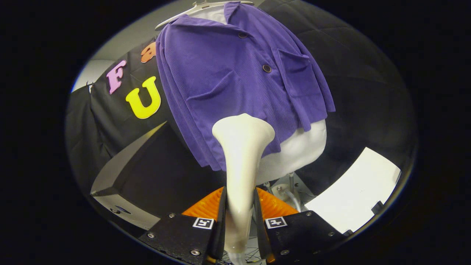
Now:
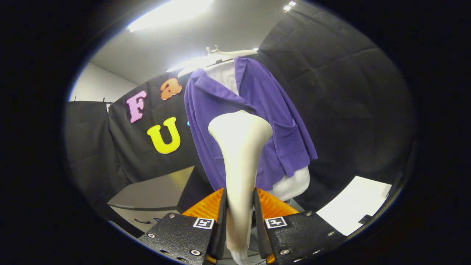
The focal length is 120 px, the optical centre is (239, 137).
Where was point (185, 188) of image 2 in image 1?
[140, 150]
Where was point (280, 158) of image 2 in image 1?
[293, 99]
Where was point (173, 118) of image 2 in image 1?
[153, 77]
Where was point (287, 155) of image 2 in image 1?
[300, 97]
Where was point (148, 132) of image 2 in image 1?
[126, 99]
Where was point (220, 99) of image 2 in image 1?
[202, 28]
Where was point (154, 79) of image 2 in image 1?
[135, 48]
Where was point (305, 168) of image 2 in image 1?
[322, 121]
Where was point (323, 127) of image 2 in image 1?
[329, 85]
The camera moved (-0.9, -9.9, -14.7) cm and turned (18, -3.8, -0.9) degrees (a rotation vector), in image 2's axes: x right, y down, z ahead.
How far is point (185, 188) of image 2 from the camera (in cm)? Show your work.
Same point in image 1: (140, 150)
Lens distortion: too large to triangulate
Depth by eye ~ 31.0 cm
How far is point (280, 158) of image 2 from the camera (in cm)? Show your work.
Same point in image 1: (293, 99)
Lens distortion: too large to triangulate
Depth by eye ~ 39.3 cm
